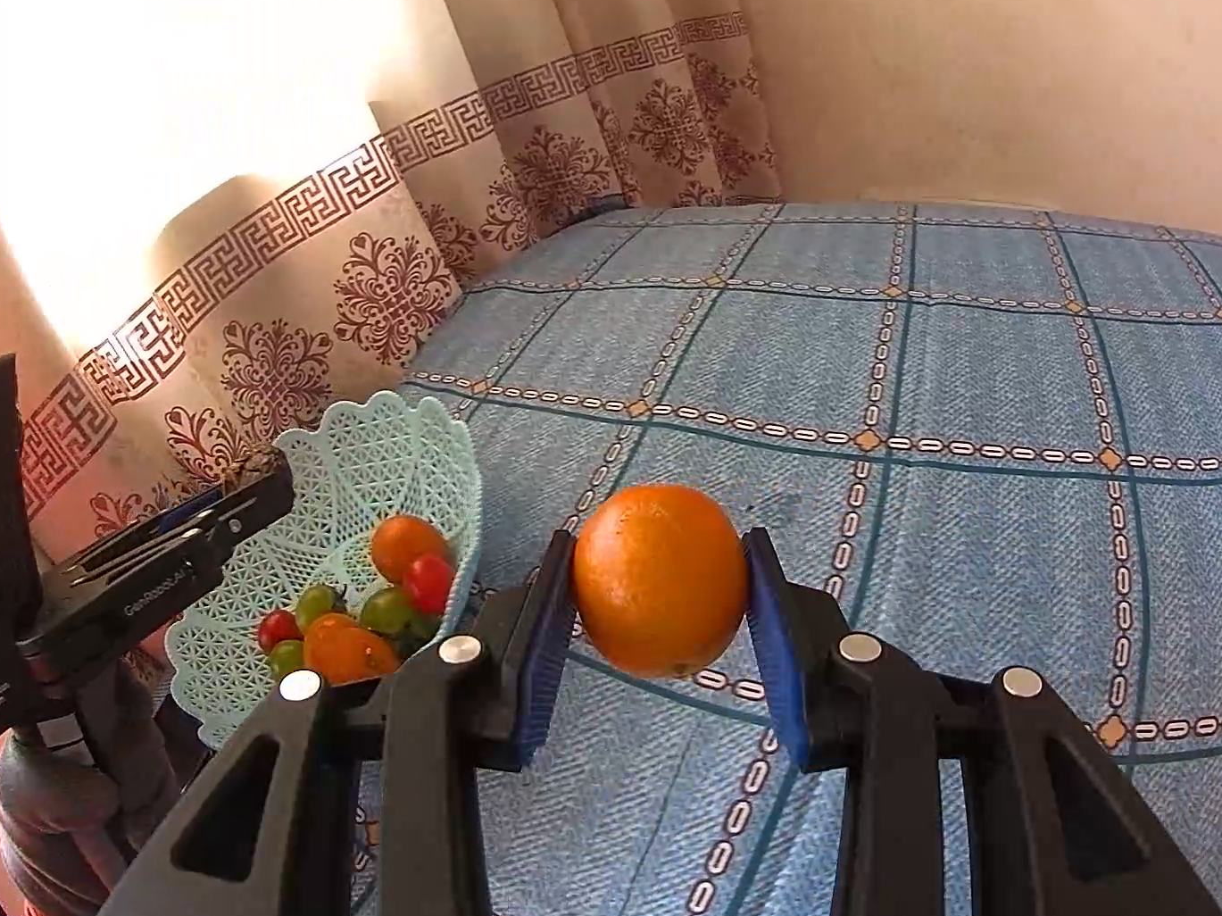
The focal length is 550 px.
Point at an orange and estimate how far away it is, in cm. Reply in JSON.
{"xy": [657, 570], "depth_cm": 10.0}
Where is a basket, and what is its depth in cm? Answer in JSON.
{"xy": [379, 457], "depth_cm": 29.8}
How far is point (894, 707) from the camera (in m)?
0.063
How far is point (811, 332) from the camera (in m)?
0.321
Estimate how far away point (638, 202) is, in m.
0.724
